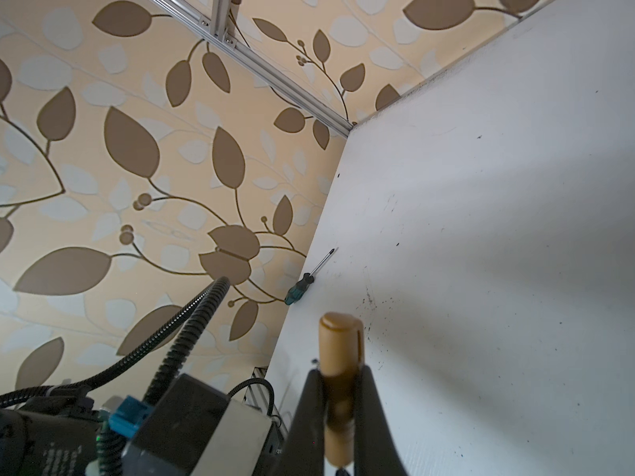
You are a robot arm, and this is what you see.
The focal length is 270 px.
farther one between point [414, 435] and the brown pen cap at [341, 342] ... Point [414, 435]
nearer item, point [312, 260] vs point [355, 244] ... Point [355, 244]
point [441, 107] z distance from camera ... 45.9 centimeters
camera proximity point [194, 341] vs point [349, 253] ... Point [194, 341]
